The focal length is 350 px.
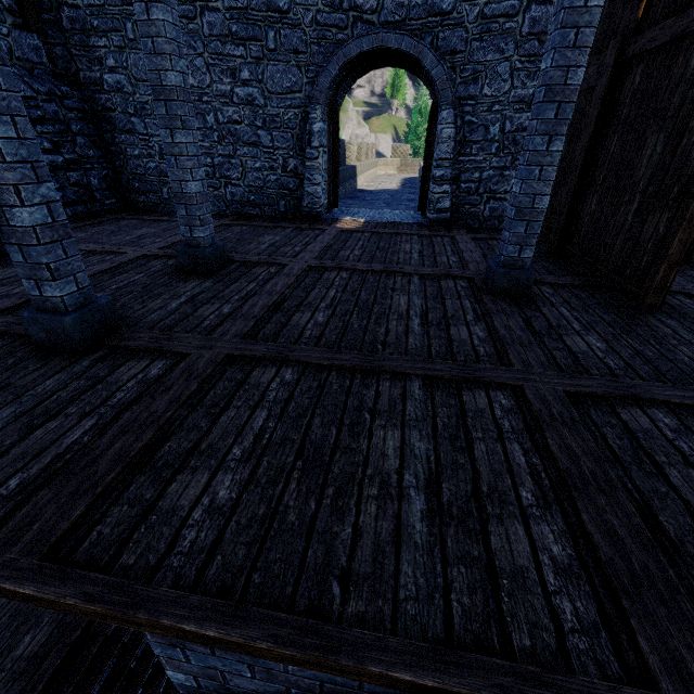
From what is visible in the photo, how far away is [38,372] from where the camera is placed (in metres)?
3.04

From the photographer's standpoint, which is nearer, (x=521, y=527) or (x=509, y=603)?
(x=509, y=603)

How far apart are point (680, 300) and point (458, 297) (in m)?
3.13

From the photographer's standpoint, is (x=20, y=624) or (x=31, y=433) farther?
(x=20, y=624)

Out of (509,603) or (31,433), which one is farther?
(31,433)

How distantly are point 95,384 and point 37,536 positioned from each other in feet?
4.70

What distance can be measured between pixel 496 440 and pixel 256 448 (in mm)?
1654

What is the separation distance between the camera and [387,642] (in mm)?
1401

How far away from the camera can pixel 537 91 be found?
3.91 m

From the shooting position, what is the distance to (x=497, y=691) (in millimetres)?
1281

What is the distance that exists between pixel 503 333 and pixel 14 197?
179 inches

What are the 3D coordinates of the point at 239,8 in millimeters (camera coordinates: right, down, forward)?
(-2407, -7561, 7742)

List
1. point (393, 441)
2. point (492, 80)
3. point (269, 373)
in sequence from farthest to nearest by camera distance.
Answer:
1. point (492, 80)
2. point (269, 373)
3. point (393, 441)

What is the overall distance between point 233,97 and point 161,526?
10.0m

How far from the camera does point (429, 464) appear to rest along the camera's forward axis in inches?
88.0

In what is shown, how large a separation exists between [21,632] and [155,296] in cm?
813

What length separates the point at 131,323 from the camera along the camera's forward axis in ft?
12.8

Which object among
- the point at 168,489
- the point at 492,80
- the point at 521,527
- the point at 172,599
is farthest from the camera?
the point at 492,80

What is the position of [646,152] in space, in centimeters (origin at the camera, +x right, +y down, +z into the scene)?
(383, -248, 443)

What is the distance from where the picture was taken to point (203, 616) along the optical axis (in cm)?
147

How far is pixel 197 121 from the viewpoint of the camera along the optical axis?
9.01m

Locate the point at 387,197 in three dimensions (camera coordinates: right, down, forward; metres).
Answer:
(1.64, -6.02, 14.00)

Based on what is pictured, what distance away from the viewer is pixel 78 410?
103 inches
